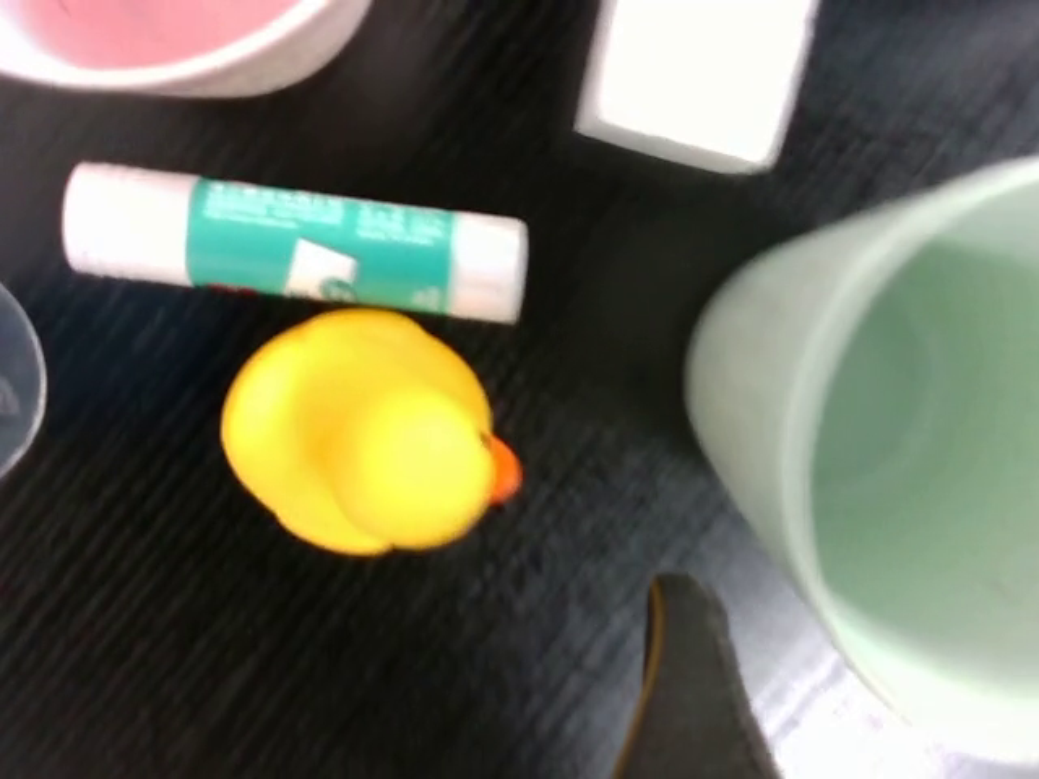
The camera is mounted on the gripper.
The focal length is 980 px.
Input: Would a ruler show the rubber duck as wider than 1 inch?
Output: Yes.
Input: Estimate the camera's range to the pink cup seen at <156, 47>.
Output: Looks like 7.5 inches.
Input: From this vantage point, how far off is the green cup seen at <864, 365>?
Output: 8.3 inches from the camera.
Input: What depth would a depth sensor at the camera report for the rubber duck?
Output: It's 6.7 inches away.
